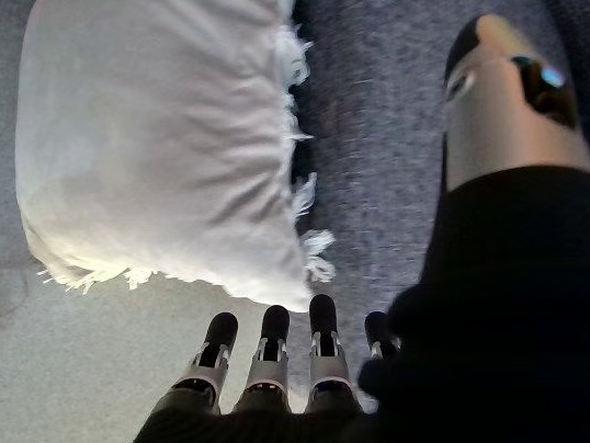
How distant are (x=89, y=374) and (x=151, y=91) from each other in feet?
1.280

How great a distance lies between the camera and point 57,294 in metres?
0.423

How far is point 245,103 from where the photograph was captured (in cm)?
24.0

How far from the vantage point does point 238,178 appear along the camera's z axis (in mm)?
234

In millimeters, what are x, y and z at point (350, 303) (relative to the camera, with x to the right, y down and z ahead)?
(46, 68, 275)

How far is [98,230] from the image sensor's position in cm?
32.0

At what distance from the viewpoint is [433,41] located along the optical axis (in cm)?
26.8

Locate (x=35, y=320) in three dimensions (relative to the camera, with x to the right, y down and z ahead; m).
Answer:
(-0.314, 0.121, 0.408)

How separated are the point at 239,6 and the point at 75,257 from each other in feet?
1.073

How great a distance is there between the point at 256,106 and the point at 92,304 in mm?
365

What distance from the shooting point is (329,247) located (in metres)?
0.275

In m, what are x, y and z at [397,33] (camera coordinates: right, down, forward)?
(0.077, -0.141, 0.261)

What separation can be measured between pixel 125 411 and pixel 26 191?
12.36 inches

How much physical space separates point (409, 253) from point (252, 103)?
0.528ft

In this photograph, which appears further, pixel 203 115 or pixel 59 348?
pixel 59 348

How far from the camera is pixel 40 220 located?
1.235 ft

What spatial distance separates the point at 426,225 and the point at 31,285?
0.450 m

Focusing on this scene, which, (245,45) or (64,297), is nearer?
(245,45)

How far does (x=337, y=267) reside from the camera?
0.277m

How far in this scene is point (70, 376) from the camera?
42.6 centimetres

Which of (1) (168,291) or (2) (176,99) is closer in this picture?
(2) (176,99)
